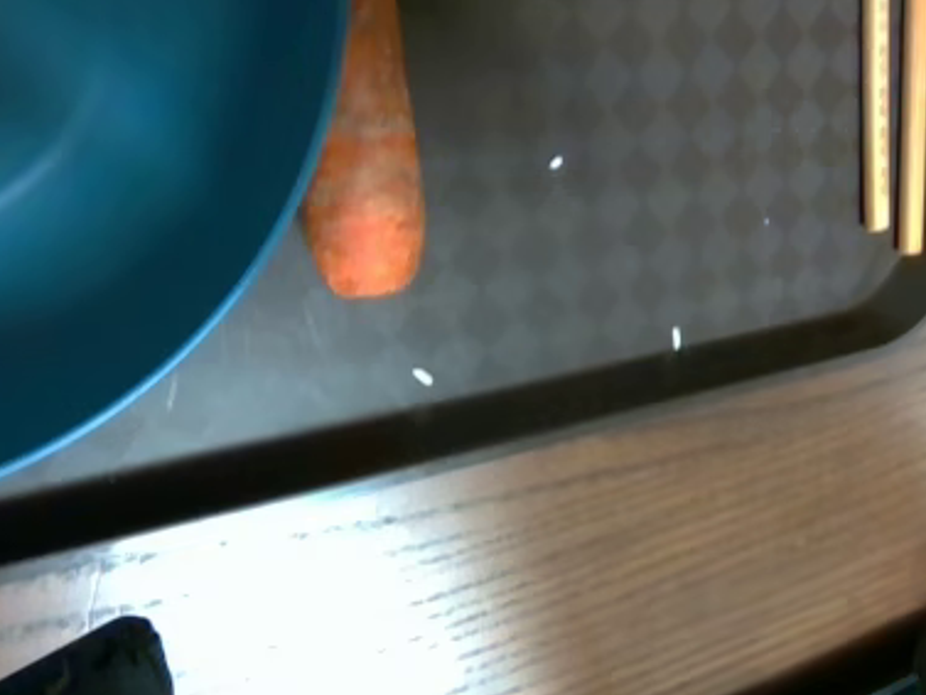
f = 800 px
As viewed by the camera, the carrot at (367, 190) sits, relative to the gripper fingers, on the left.
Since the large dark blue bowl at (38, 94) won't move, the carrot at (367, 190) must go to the left in the image to meet it.
